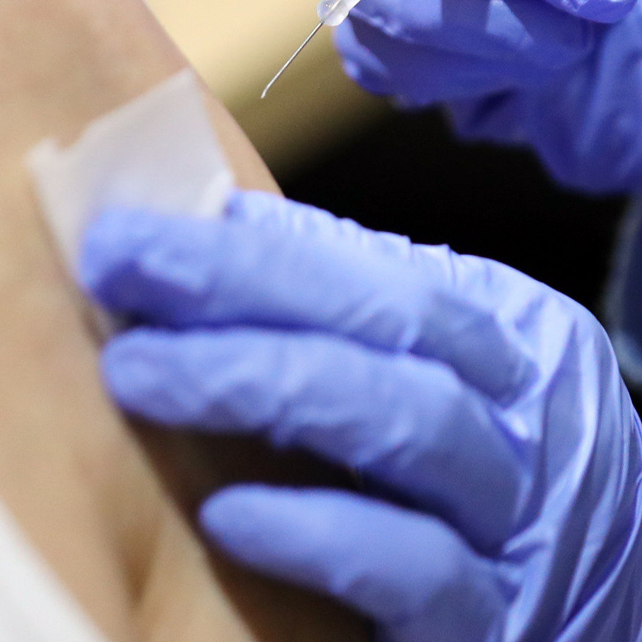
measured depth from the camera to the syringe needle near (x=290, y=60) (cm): 26.6
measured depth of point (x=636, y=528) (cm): 24.3
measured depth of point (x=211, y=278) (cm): 21.2
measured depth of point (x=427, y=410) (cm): 21.8
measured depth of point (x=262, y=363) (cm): 21.1
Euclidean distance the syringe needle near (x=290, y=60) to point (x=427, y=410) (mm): 73
